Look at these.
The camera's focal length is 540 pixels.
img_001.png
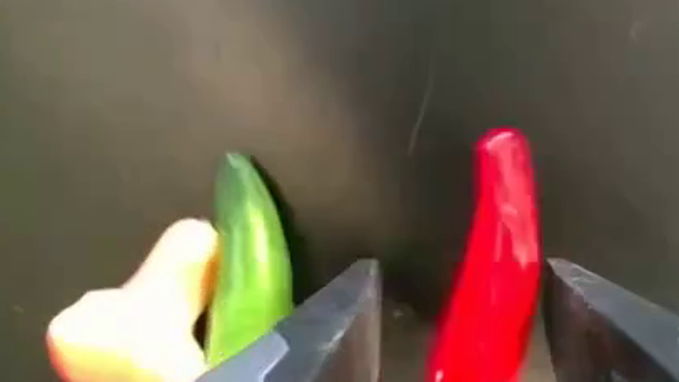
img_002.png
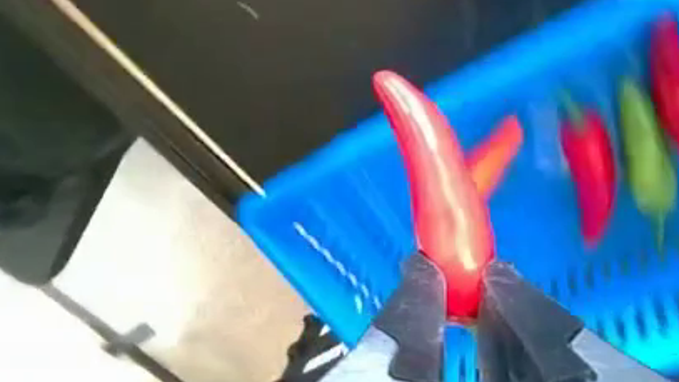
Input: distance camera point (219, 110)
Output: In this image, the depth of point (219, 110) is roughly 233 mm.
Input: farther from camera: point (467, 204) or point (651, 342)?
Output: Of the two, point (467, 204) and point (651, 342), the farther is point (651, 342).
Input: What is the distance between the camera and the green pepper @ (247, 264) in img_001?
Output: Relative to the camera, the green pepper @ (247, 264) in img_001 sits at a depth of 110 mm.
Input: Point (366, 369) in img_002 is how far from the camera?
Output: Point (366, 369) in img_002 lies at roughly 64 mm from the camera.
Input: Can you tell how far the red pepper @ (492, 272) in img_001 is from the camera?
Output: The camera sees the red pepper @ (492, 272) in img_001 at a depth of 99 mm.
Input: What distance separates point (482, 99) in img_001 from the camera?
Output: The camera sees point (482, 99) in img_001 at a depth of 112 mm.
